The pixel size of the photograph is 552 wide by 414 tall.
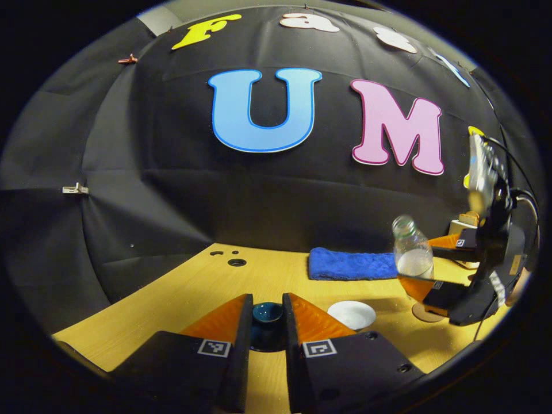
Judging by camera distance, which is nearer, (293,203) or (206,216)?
(293,203)

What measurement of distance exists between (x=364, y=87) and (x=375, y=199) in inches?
15.12

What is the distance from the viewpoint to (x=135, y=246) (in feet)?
1.620

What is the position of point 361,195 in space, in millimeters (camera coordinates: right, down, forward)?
(244, -39, 482)

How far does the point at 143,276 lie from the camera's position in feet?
1.584

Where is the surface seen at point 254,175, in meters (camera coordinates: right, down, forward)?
(-0.059, -0.101, 0.501)

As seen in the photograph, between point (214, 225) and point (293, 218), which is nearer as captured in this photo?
point (293, 218)

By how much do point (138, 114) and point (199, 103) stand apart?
249 mm

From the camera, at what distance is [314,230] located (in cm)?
54.3

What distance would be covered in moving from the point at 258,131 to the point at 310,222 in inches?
12.97

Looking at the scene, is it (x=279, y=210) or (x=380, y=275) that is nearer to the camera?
(x=380, y=275)

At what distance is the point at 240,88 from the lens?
42.3 centimetres

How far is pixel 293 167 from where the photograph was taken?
0.482m

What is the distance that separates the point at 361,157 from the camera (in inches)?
17.60

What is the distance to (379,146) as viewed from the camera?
0.430 meters

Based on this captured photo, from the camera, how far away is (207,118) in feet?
1.498

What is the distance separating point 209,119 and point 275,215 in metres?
0.382
